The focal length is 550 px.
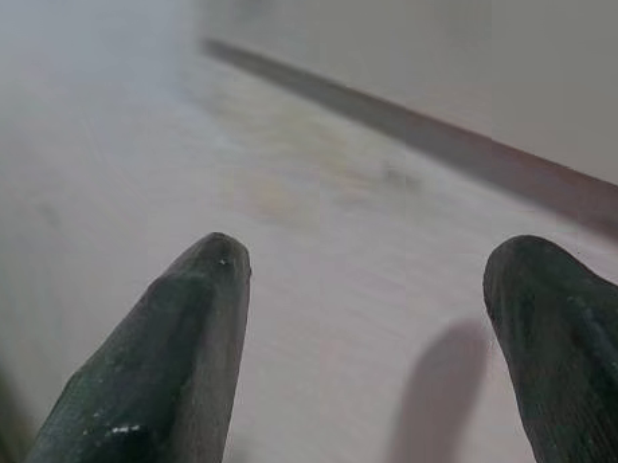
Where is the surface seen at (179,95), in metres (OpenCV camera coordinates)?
(-0.057, -0.060, 0.238)

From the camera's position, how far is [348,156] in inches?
6.60

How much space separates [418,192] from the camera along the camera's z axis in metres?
0.15

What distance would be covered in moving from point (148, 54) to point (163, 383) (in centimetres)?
22.2

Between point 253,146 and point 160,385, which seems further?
point 253,146

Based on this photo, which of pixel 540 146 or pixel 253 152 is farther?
pixel 253 152

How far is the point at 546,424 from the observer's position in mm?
78

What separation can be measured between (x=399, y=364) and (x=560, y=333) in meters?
0.10

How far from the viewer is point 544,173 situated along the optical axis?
0.12 metres

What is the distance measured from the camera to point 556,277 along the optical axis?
0.08 meters

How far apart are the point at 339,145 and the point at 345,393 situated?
0.09m

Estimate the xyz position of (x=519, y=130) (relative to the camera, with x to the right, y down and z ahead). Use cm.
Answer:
(4.7, -2.3, 12.1)

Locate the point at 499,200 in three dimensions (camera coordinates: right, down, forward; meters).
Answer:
(0.046, -0.008, 0.131)

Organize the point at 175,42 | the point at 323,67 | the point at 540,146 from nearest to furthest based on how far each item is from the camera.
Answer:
the point at 540,146 < the point at 323,67 < the point at 175,42

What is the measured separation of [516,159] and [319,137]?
0.229 ft

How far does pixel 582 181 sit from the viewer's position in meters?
0.12

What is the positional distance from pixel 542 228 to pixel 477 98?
34 millimetres

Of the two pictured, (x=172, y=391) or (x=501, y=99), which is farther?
(x=501, y=99)

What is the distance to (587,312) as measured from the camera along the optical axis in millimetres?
70

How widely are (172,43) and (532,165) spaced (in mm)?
169

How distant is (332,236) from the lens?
0.599 feet

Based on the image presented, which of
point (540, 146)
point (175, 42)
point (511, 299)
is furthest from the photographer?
point (175, 42)

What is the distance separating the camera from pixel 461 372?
0.500 feet
